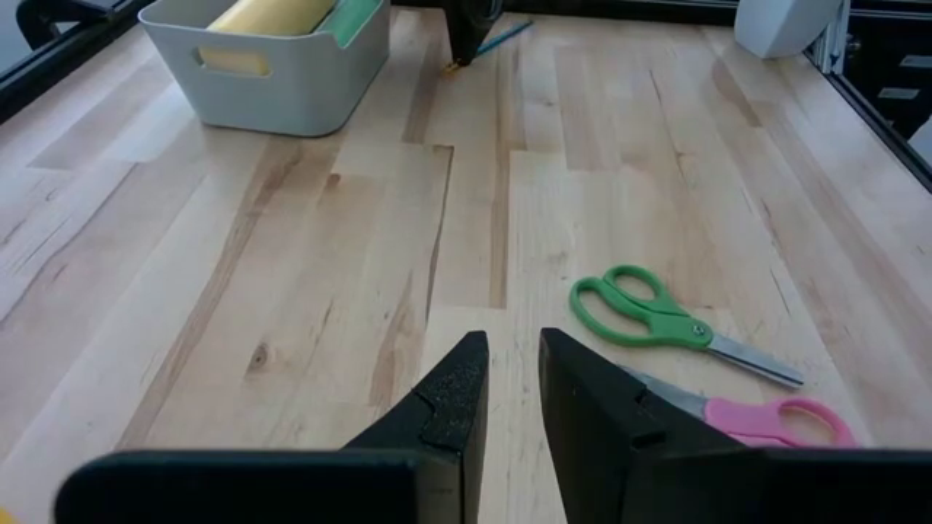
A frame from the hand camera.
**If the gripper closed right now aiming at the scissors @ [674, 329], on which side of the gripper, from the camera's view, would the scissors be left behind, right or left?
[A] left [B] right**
B

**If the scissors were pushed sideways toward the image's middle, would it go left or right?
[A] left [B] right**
A

